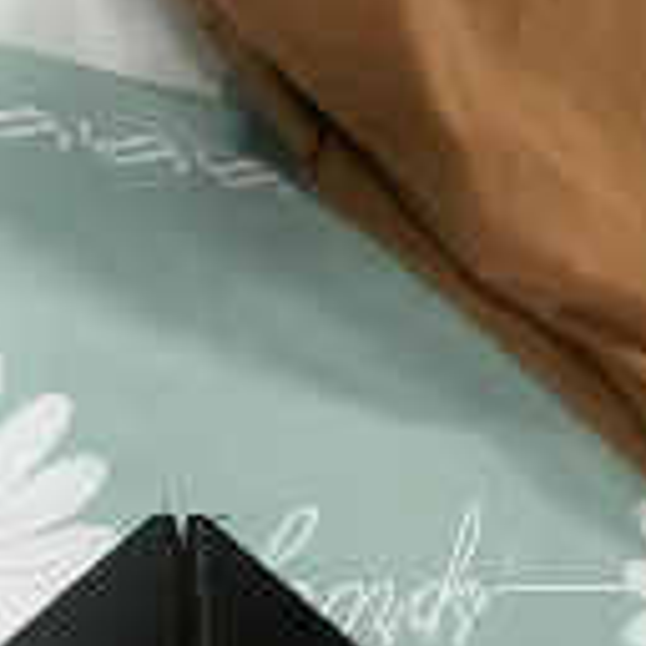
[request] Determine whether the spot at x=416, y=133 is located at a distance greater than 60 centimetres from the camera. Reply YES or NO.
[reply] NO
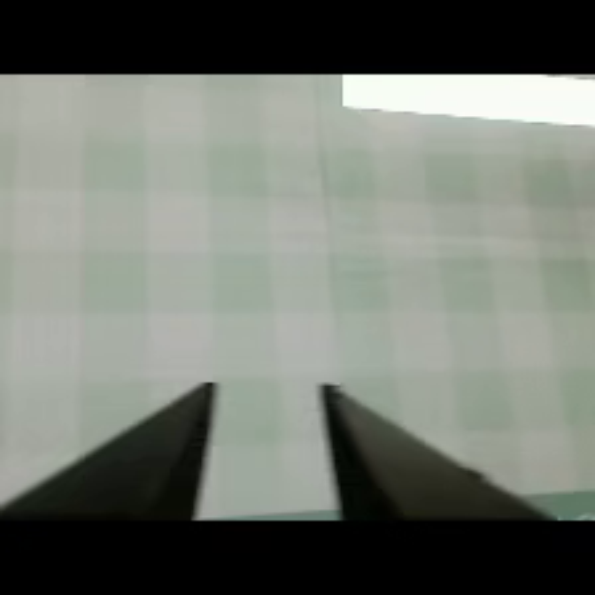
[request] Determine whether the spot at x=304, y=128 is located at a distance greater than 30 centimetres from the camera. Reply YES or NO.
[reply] YES
